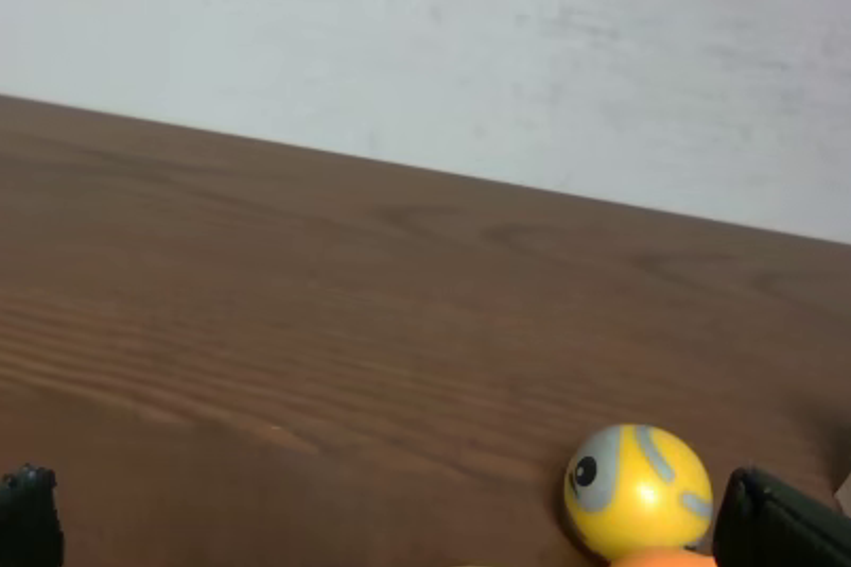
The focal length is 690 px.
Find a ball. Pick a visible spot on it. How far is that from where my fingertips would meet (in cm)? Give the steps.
Where the fingertips would meet: pixel (371, 507), depth ≈ 9.5 cm
Ball: pixel (635, 483), depth ≈ 26.4 cm
Ahead = object depth − fingertip depth = 26.4 − 9.5 = 16.9 cm
Right of the fingertips ≈ 10.0 cm
Down from the fingertips ≈ 5.1 cm
Straight-line distance = √(ahead² + right² + down²) = √(16.9² + 10.0² + 5.1²) = 20.3 cm
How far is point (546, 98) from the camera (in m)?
0.573
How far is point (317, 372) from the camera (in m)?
0.372
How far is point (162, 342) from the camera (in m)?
0.377
